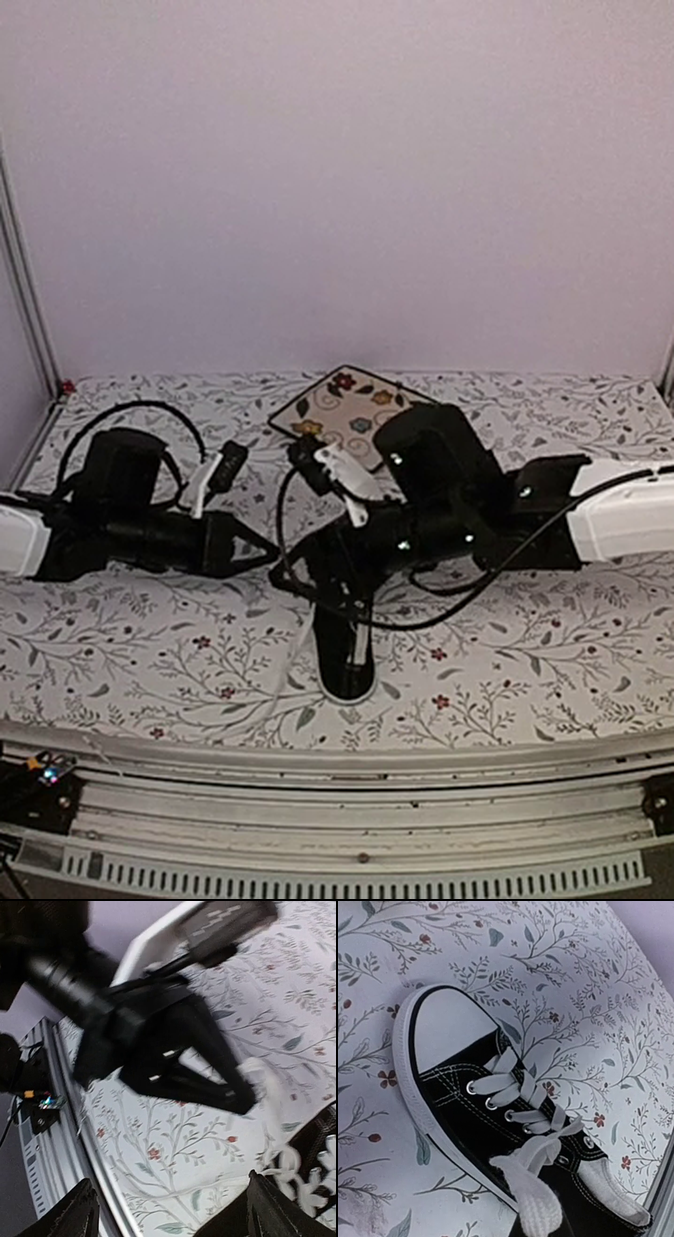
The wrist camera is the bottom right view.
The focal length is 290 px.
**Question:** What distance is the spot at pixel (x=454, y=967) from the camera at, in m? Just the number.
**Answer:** 0.259

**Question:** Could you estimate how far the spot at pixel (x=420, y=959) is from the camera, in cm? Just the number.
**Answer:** 24.0

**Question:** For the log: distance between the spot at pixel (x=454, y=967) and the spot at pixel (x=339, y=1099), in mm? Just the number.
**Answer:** 158

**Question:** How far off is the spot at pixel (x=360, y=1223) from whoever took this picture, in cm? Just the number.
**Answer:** 14.7

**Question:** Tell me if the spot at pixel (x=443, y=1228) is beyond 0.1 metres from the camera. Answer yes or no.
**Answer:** yes

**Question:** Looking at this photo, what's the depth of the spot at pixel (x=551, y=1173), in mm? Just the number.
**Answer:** 204

